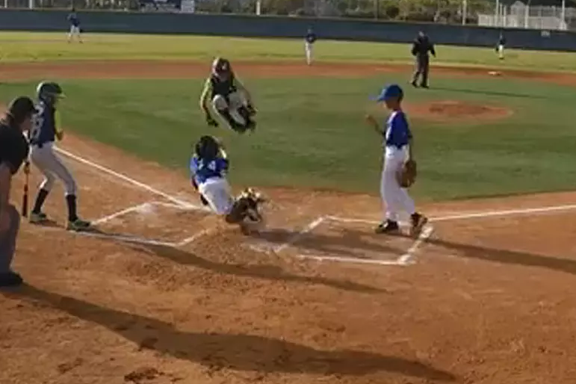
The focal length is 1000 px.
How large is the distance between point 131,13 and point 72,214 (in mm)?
55205

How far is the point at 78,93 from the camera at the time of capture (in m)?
28.6

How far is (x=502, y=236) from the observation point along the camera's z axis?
41.7 ft

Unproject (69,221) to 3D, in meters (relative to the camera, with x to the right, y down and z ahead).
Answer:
(-2.71, 0.37, 12.48)

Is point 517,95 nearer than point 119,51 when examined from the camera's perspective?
Yes

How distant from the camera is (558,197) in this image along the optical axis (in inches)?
604

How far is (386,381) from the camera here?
7661 mm

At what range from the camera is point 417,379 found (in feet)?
25.4

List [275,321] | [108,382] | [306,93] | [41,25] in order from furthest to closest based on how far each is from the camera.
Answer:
1. [41,25]
2. [306,93]
3. [275,321]
4. [108,382]

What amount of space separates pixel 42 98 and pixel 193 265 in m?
3.11

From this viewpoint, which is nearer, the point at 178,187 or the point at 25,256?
the point at 25,256

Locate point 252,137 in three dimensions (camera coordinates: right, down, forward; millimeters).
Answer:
(-721, -1127, 20603)

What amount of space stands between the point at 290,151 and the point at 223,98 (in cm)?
511

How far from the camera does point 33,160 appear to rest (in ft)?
40.9

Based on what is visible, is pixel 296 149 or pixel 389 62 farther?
pixel 389 62

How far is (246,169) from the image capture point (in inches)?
671

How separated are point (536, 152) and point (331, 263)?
392 inches

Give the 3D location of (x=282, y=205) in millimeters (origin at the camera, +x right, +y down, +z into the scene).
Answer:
(-74, 186, 14285)

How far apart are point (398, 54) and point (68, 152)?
1401 inches

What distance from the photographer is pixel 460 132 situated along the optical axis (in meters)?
22.4

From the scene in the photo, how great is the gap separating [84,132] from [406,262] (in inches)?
434

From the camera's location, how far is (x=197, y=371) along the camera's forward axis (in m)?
7.78

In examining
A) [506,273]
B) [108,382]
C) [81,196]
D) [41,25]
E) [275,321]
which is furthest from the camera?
[41,25]
